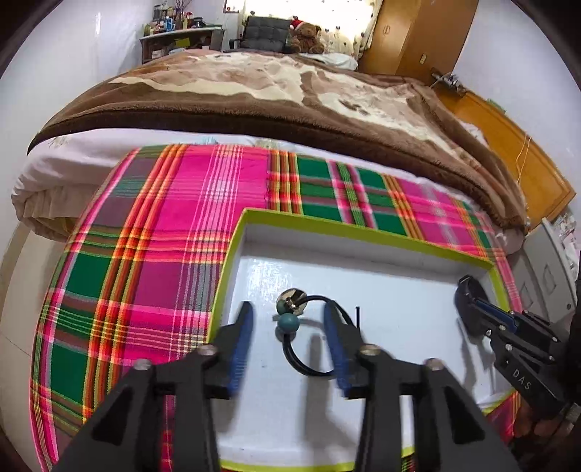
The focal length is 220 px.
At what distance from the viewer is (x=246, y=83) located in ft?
1.817

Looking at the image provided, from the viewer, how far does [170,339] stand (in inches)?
4.56

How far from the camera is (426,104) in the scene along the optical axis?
957mm

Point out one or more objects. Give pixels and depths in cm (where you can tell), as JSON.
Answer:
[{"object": "white tray", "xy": [399, 291], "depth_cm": 16.6}, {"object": "black cord bracelet", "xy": [312, 341]}, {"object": "plaid cloth", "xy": [163, 236], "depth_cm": 15.4}]

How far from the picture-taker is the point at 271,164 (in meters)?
0.223

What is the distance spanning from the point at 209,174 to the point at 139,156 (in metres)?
0.100

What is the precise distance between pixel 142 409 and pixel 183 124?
39.5 centimetres

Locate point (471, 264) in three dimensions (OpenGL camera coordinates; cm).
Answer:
(19.6, -1.5, -17.8)

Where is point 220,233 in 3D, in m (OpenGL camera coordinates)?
(-0.051, 0.013, -0.166)

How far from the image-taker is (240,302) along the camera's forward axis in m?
0.138

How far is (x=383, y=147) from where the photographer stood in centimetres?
36.1

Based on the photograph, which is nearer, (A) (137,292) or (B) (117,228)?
(A) (137,292)

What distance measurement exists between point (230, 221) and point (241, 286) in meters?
0.058

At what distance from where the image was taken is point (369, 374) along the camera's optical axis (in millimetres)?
69

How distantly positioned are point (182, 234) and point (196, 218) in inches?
0.78

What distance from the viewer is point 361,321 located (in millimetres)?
145

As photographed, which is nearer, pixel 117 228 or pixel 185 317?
pixel 185 317
